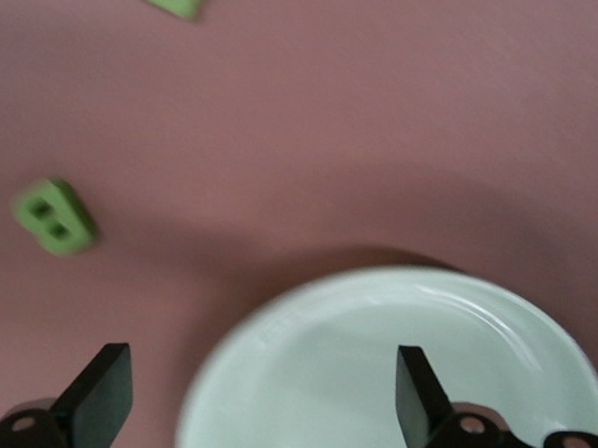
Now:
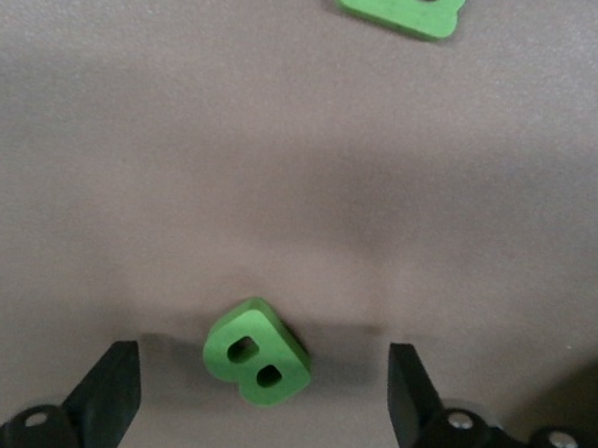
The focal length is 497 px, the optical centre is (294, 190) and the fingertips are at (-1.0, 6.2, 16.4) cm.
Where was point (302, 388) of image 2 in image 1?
[82, 245]
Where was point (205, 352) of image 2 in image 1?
[15, 208]
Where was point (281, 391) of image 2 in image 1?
[68, 244]
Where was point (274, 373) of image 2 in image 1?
[64, 231]
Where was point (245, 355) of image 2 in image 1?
[44, 214]
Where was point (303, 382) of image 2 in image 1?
[83, 241]
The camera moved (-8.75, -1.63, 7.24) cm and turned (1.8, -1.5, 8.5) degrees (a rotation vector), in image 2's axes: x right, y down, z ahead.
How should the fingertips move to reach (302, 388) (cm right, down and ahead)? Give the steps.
Same point in image 1: (82, 245)
Lens distortion: small
With the camera's turn undone = (82, 245) rotated by (-1.8, 1.5, -8.5) degrees = (108, 290)
Shift in x = 108 - 302 = -194 px
Pixels from centre = 108 - 294 = -186 px
Depth = (focal length * move right - pixels from centre * move ahead) / shift = (497 * (-8.75) - (-186) * 7.24) / (-194) = (-4348.75 - (-1346.64)) / (-194) = -3002.11 / (-194) = 15.5 cm
Right of the camera = (x - centre x) * depth / focal length = (302 - 294) * 15.5 / 497 = 0.2 cm
Down from the camera = (y - centre y) * depth / focal length = (388 - 190) * 15.5 / 497 = 6.2 cm
Offset = (right, down, depth) - fingertips = (0.2, 6.2, 15.5) - (-1.0, 6.2, 16.4) = (1.2, 0.0, -0.9) cm
Would the fingertips close on that exact spot? yes
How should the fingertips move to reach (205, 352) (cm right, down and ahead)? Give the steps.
Same point in image 1: (15, 208)
Lens distortion: small
With the camera's turn undone = (15, 208) rotated by (-1.8, 1.5, -8.5) degrees = (38, 263)
Shift in x = 38 - 205 = -167 px
Pixels from centre = 38 - 294 = -256 px
Depth = (focal length * move right - pixels from centre * move ahead) / shift = (497 * (-8.75) - (-256) * 7.24) / (-167) = (-4348.75 - (-1853.44)) / (-167) = -2495.31 / (-167) = 14.9 cm
Right of the camera = (x - centre x) * depth / focal length = (205 - 294) * 14.9 / 497 = -2.7 cm
Down from the camera = (y - centre y) * depth / focal length = (352 - 190) * 14.9 / 497 = 4.9 cm
Offset = (right, down, depth) - fingertips = (-2.7, 4.9, 14.9) - (-1.0, 6.2, 16.4) = (-1.7, -1.3, -1.5) cm
Would the fingertips close on that exact spot? maybe
